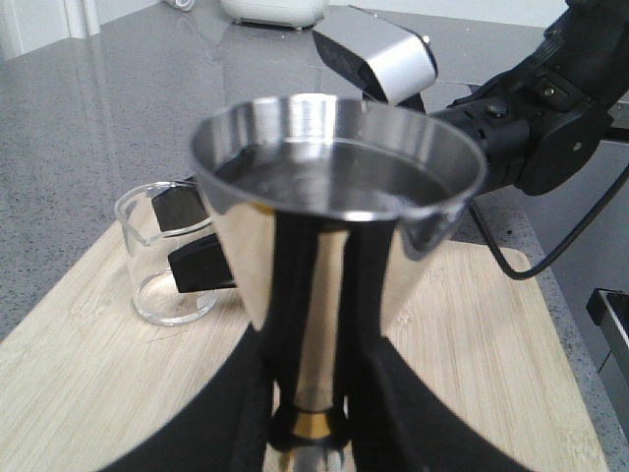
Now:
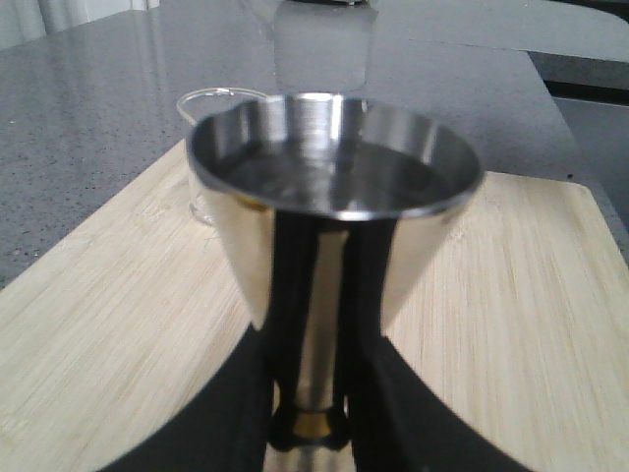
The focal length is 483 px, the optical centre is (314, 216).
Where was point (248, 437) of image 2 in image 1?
on the gripper
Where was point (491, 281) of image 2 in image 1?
[436, 375]
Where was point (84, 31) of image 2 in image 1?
[19, 67]
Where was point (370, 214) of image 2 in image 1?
moved
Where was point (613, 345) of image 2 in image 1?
[549, 445]
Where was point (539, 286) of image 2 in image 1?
[480, 378]
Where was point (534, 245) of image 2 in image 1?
[475, 327]
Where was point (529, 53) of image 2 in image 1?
[470, 86]
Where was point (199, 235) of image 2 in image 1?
[140, 337]
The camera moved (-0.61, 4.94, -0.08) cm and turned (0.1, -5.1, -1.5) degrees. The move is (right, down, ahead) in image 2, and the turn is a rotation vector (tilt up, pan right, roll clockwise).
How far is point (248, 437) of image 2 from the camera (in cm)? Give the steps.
Match in image 1: it moves with the camera, so can't triangulate
Depth by eye ≈ 6.9 cm
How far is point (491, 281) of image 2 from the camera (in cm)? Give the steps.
Match in image 1: (436, 375)
Lens distortion: small
Without the rotation = (436, 375) rotated by (-0.1, 5.1, 1.5) degrees = (479, 384)
Parallax in y = 384 - 281 = 103 px
Pixels from centre = 384 - 216 = 168 px
Depth = (focal length × move down - pixels from centre × move ahead) / parallax = (483 × 4.94 - 168 × (-0.08)) / 103 = (2386.02 - (-13.44)) / 103 = 2399.46 / 103 = 23.3 cm
